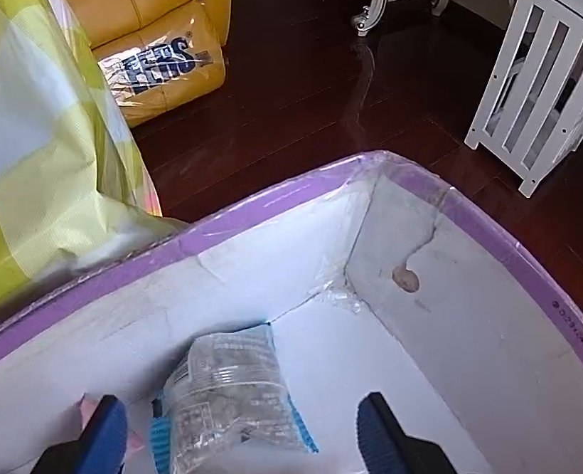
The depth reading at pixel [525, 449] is 19.1 cm.
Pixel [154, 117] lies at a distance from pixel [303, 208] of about 96.8 cm.
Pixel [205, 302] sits 20.0 cm from the camera.
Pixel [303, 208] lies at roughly 18.6 cm from the camera.
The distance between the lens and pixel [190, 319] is 20.3 cm.
